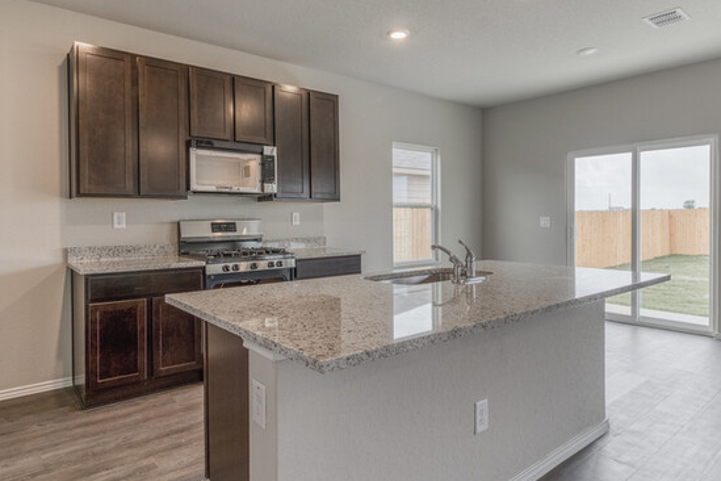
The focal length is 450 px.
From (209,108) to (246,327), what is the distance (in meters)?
2.65

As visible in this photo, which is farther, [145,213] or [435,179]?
[435,179]

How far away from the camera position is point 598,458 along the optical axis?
2241 millimetres

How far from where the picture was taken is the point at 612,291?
6.22 ft

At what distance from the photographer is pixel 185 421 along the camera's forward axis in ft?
8.55

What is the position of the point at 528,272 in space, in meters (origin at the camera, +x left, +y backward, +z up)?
(-0.89, -2.46, -0.17)

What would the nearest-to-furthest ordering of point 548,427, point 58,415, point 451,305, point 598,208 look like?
point 451,305 < point 548,427 < point 58,415 < point 598,208

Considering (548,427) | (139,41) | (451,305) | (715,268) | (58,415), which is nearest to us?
(451,305)

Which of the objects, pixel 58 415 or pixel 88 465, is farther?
pixel 58 415

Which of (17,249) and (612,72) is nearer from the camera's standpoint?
(17,249)

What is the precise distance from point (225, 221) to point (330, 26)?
1782 mm

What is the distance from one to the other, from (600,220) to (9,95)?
5.67 metres

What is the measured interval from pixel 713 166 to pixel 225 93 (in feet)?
14.9

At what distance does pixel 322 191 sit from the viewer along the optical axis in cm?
417

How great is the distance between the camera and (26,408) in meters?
2.78

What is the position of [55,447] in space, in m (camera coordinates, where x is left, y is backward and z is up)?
(1.57, -2.29, -1.06)

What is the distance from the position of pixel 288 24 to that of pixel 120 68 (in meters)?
1.25

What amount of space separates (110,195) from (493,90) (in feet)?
14.1

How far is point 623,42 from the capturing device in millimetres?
3877

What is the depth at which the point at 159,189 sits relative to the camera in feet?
10.6

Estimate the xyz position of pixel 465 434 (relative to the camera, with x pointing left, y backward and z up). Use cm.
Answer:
(-39, -172, -72)

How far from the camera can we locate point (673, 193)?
4.74 metres

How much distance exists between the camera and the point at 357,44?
379 cm
